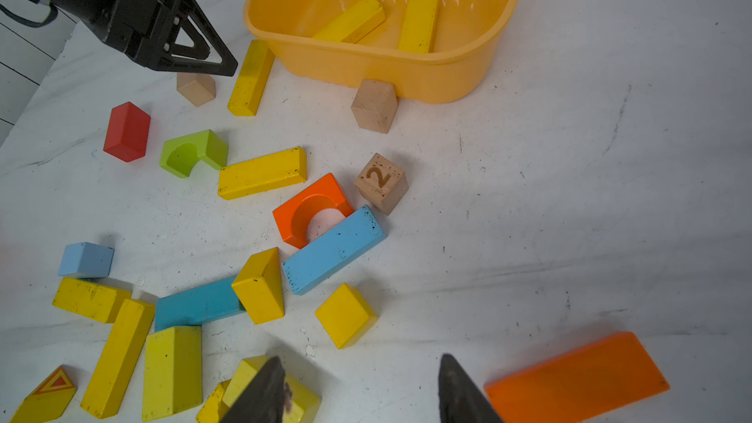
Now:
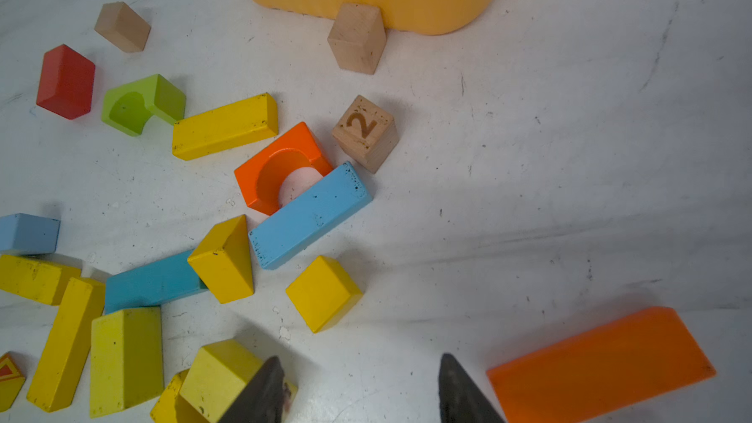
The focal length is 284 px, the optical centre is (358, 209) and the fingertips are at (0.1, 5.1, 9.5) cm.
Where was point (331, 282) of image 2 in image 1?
[353, 306]
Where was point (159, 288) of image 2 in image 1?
[203, 309]
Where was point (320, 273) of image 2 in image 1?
[344, 298]
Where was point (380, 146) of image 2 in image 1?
[393, 193]
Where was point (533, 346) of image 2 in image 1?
[522, 364]
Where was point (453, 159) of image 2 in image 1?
[453, 205]
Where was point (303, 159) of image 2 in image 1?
[329, 203]
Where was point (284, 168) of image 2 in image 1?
[312, 209]
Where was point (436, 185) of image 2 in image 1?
[439, 226]
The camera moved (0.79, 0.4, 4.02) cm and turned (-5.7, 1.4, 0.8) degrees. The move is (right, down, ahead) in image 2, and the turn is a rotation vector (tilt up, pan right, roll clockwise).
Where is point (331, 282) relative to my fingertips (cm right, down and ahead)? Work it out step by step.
Match in image 1: (353, 306)
Lens distortion: small
Corrected for the turn = (353, 306) rotated by (5.7, -1.4, -0.8) degrees = (347, 276)
Parallax in x = 347 - 331 = 16 px
Pixels from centre = 347 - 358 = -11 px
Depth = (focal length * move right - pixels from centre * move ahead) / parallax = (284 * 0.79 - (-11) * 4.02) / 16 = (224.36 - (-44.22)) / 16 = 268.58 / 16 = 16.8 cm
Right of the camera: about -1.6 cm
Down from the camera: about 4.0 cm
From the fingertips = (right, down, depth) - fingertips = (-1.6, 4.0, 16.8) - (0.1, 5.1, 9.5) = (-1.7, -1.1, 7.3) cm
Between the fingers? no
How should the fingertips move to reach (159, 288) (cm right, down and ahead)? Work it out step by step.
Match in image 1: (203, 309)
Lens distortion: small
Corrected for the turn = (203, 309) rotated by (5.7, -1.4, -0.8) degrees = (200, 281)
Parallax in x = 200 - 159 = 41 px
Pixels from centre = 200 - 358 = -158 px
Depth = (focal length * move right - pixels from centre * move ahead) / parallax = (284 * 0.79 - (-158) * 4.02) / 41 = (224.36 - (-635.16)) / 41 = 859.52 / 41 = 21.0 cm
Right of the camera: about -14.7 cm
Down from the camera: about 5.4 cm
From the fingertips = (right, down, depth) - fingertips = (-14.7, 5.4, 21.0) - (0.1, 5.1, 9.5) = (-14.8, 0.3, 11.5) cm
Between the fingers? no
